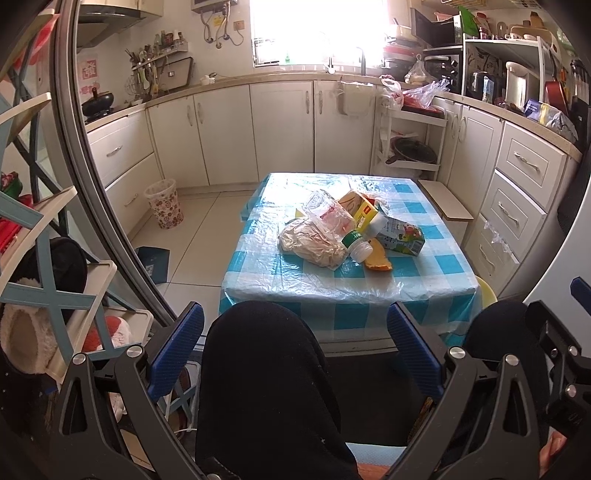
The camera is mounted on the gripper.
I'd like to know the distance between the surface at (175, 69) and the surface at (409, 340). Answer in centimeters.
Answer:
~210.1 centimeters.
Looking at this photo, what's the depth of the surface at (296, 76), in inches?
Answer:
~40.8 inches.
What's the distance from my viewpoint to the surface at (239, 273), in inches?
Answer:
~15.6 inches.
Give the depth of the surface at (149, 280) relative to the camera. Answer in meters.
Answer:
~0.547 meters.
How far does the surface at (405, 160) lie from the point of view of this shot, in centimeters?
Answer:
~109.0 centimeters.
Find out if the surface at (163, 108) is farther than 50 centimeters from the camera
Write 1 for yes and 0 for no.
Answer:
1
